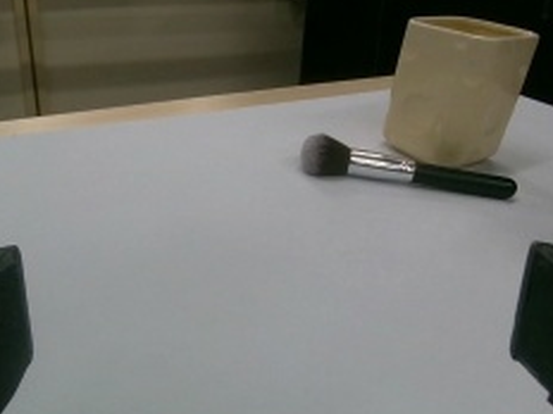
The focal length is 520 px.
Is it the powder brush at pixel (x=406, y=167) or the point at (x=399, y=329) that's farther from the camera?

The powder brush at pixel (x=406, y=167).

Is it the cup at pixel (x=461, y=89) or the point at (x=430, y=277) that's farther from the camera?

The cup at pixel (x=461, y=89).

Is it the point at (x=404, y=208) or the point at (x=308, y=298) that's farther from the camera?

The point at (x=404, y=208).

Is it the point at (x=39, y=98) or the point at (x=301, y=305) that's farther from the camera?

The point at (x=39, y=98).

